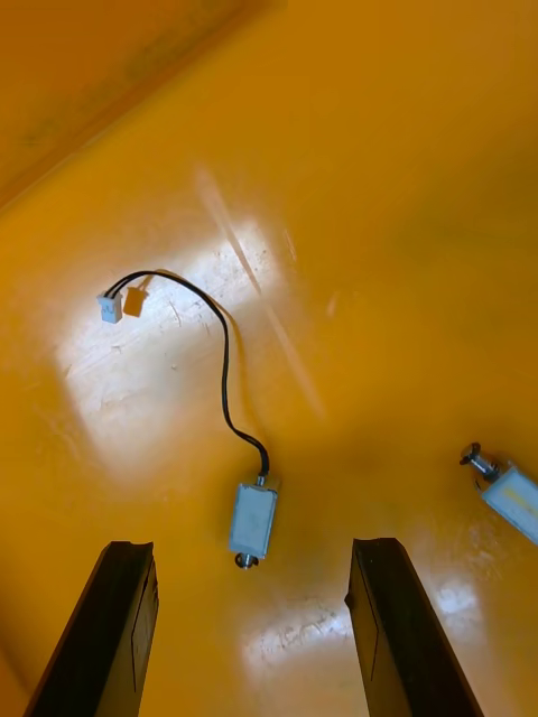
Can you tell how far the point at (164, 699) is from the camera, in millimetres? approx. 151 millimetres
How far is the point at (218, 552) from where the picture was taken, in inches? approx. 5.4 inches
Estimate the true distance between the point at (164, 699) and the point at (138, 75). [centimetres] approx. 19.6 centimetres
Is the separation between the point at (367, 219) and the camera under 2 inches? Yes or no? no
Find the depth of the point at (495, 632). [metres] approx. 0.122 metres
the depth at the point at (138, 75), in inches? approx. 4.4 inches
